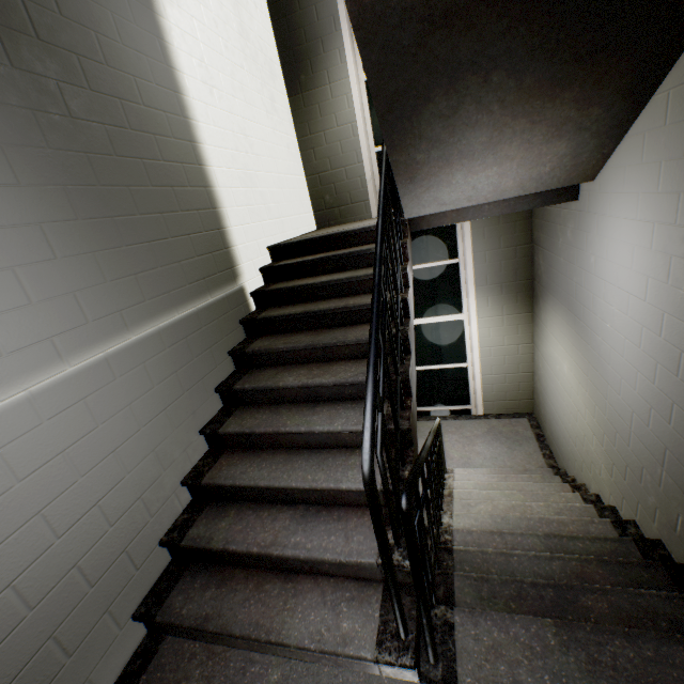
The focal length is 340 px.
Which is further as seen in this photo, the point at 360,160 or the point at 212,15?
the point at 360,160

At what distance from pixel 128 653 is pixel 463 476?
362 centimetres

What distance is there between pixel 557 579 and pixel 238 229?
3563 mm

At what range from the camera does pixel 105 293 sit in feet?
6.17

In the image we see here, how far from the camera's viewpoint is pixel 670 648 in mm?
1425

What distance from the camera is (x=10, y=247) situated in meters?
1.48

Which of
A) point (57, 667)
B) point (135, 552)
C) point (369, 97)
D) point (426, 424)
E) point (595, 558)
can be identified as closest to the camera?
point (57, 667)

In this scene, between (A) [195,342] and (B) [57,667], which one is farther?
(A) [195,342]

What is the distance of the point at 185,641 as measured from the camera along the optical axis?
1833 millimetres

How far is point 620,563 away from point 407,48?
121 inches

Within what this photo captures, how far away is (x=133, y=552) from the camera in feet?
6.20

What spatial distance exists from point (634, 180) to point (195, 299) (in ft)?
10.1

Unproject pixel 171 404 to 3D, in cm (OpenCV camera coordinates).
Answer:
(-112, 41, 225)

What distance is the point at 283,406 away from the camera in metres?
2.54

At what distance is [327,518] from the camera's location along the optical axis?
195cm

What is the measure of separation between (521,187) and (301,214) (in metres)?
2.89

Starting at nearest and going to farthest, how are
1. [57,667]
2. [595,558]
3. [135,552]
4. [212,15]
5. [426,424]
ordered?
[57,667], [135,552], [595,558], [212,15], [426,424]

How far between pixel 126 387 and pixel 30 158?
119cm

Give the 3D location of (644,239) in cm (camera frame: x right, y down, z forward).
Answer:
(190, -64, 214)

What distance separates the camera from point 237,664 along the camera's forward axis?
1.69 metres

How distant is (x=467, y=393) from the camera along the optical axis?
602 centimetres

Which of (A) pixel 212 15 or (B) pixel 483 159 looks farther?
(A) pixel 212 15

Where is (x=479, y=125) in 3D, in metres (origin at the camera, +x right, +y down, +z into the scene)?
(0.84, -1.32, 2.08)
